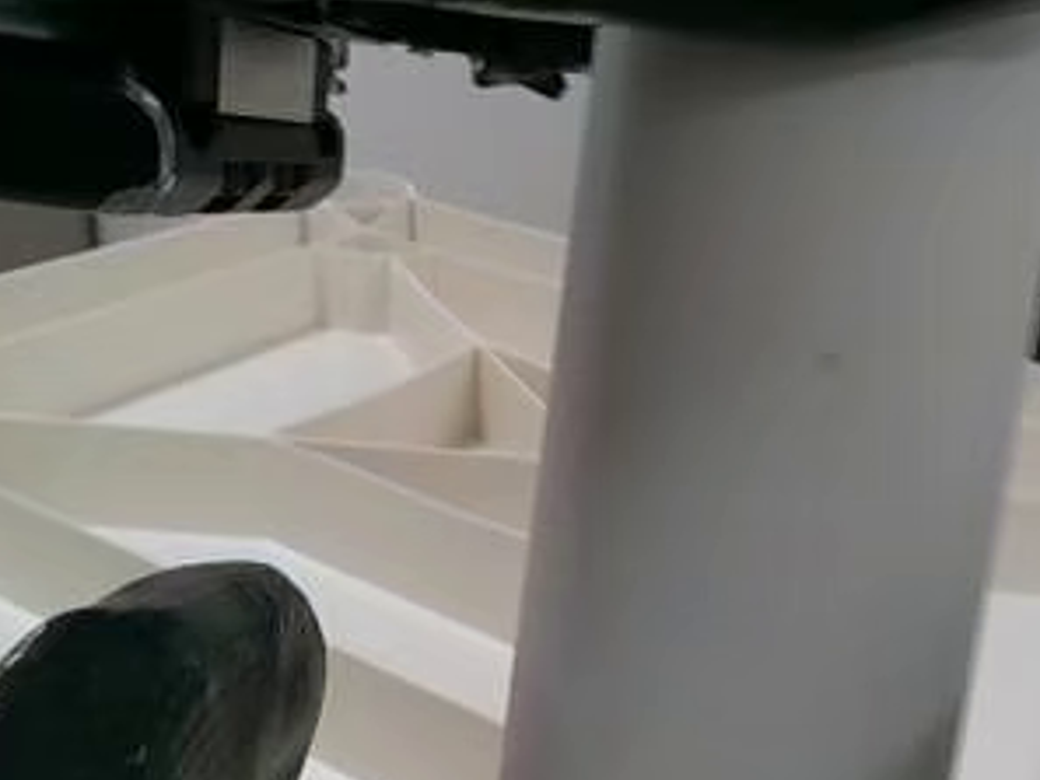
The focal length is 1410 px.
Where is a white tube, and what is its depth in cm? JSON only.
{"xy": [807, 260], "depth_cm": 8.1}
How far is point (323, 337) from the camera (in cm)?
59.0
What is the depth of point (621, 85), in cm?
8.3
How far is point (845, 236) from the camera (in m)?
0.080
